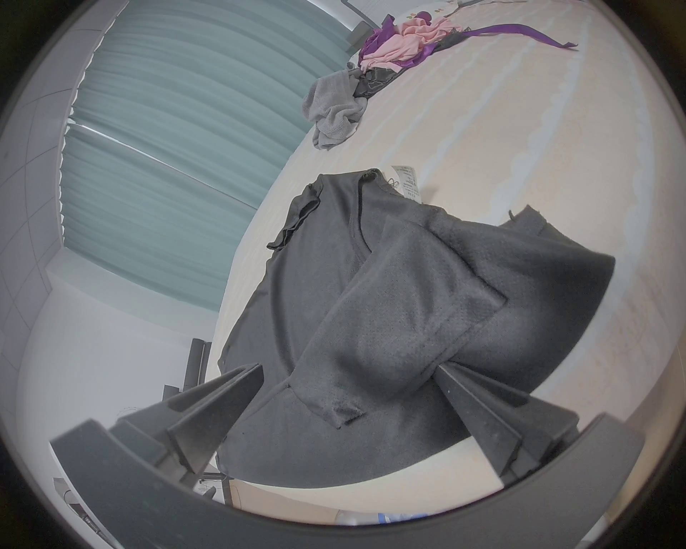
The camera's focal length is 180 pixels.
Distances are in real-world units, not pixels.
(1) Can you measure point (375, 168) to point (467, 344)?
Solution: 208 millimeters.
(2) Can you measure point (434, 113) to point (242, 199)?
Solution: 1713 millimeters.
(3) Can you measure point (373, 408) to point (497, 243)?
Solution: 112 millimeters.
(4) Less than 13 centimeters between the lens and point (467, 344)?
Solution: Yes.
